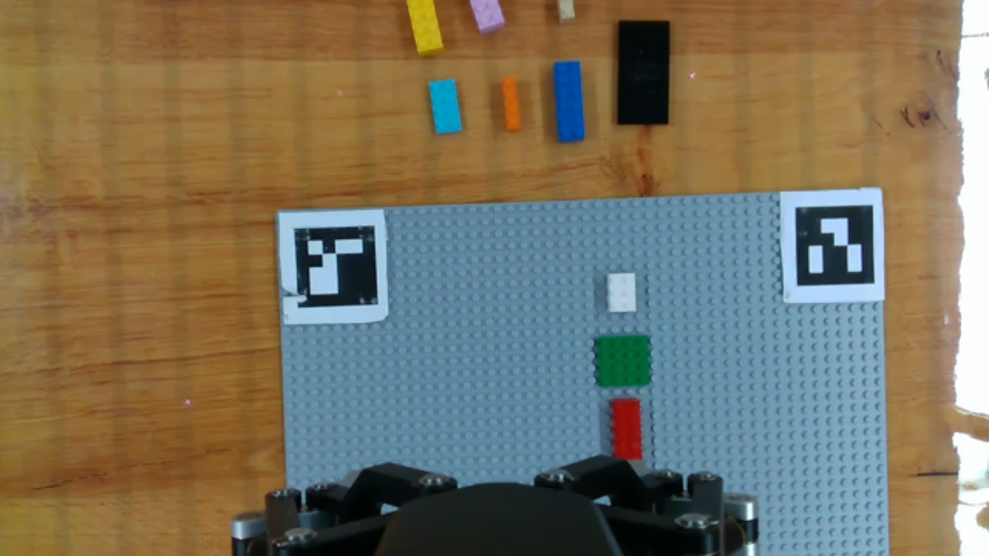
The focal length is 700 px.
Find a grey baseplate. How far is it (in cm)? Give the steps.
Pixel: (452, 388)
Endpoints: (284, 382), (883, 373)
Apparent span = √((883 − 284)² + (382 − 373)²) = 599 px
True span ≈ 38.2 cm
Depth = focal length × true span / apparent span = 700 × 38.2 / 599 = 44.6 cm
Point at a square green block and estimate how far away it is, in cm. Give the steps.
Pixel: (620, 349)
Endpoints: (597, 362), (649, 360)
Apparent span = √((649 − 597)² + (362 − 360)²) = 52 px
True span ≈ 3.3 cm
Depth = focal length × true span / apparent span = 700 × 3.3 / 52 = 44.4 cm
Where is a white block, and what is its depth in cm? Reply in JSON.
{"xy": [620, 280], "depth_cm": 43.5}
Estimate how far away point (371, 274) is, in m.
0.440
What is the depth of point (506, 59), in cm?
44.3
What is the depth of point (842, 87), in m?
0.446
